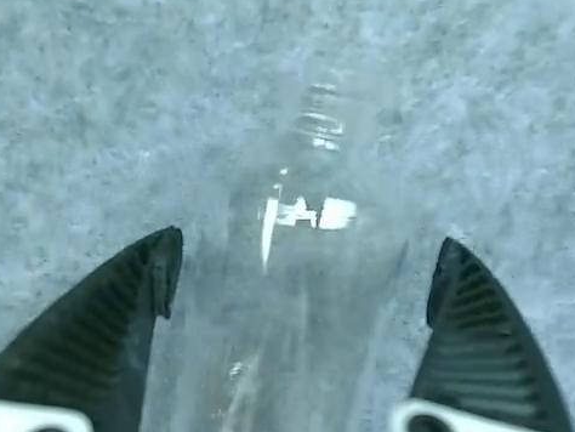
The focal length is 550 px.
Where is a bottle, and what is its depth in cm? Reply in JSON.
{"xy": [306, 268], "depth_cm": 13.6}
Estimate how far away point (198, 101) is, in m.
0.121
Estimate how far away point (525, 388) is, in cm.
8.0
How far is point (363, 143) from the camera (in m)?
0.127
